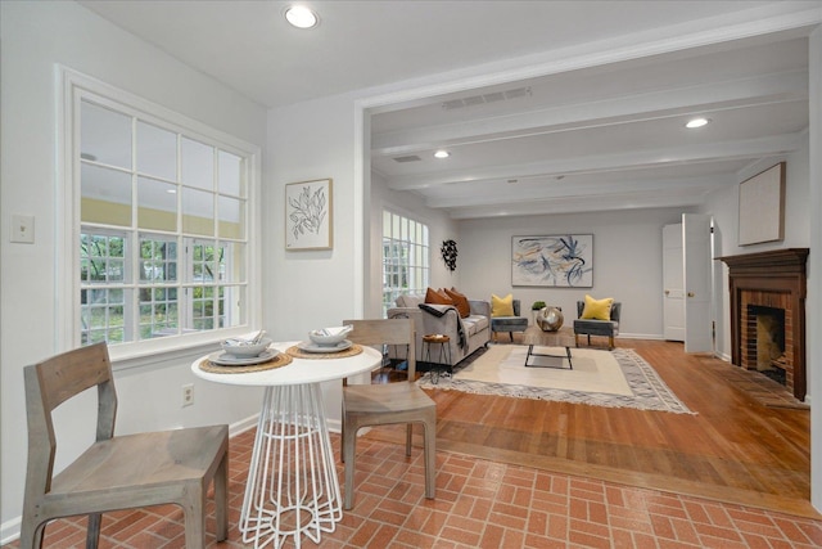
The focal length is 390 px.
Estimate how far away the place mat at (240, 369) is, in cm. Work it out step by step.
Endpoints: (198, 368), (292, 360)
Actual span ≈ 37.7 cm
Span in the image = √((292 − 198)² + (368 − 360)²) = 94 px
Depth = focal length × actual span / span in the image = 390 × 37.7 / 94 = 156.4 cm
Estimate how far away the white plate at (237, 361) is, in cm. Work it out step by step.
Endpoints: (206, 359), (278, 354)
Actual span ≈ 29.8 cm
Span in the image = √((278 − 206)² + (359 − 354)²) = 72 px
Depth = focal length × actual span / span in the image = 390 × 29.8 / 72 = 161.4 cm
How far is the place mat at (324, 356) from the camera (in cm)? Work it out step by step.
Endpoints: (286, 353), (362, 351)
Actual span ≈ 35.2 cm
Span in the image = √((362 − 286)² + (353 − 351)²) = 76 px
Depth = focal length × actual span / span in the image = 390 × 35.2 / 76 = 180.6 cm
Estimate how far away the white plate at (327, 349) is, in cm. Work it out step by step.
Endpoints: (297, 348), (352, 346)
Actual span ≈ 26.1 cm
Span in the image = √((352 − 297)² + (348 − 346)²) = 55 px
Depth = focal length × actual span / span in the image = 390 × 26.1 / 55 = 185.1 cm
